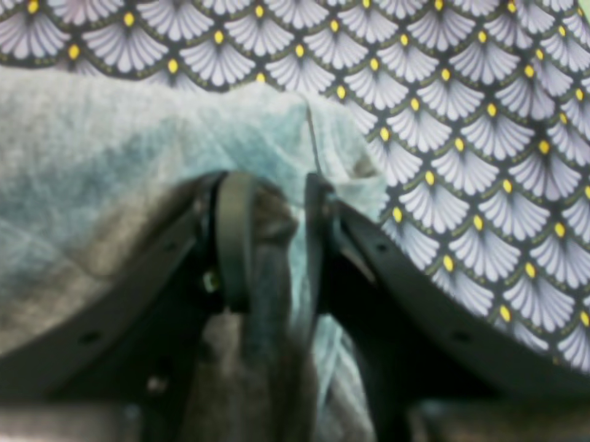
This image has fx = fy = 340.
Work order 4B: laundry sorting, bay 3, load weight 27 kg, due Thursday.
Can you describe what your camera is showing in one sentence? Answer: My dark gripper fingers are at a crumpled, pale blue-grey cloth, which lies on a dark surface patterned with light fan shapes and yellow dots.
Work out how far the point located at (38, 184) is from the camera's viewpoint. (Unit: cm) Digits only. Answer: 9.2
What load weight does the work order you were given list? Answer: 27 kg
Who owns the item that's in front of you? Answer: I can't tell who owns it from the photo.
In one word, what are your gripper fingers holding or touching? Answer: Cloth
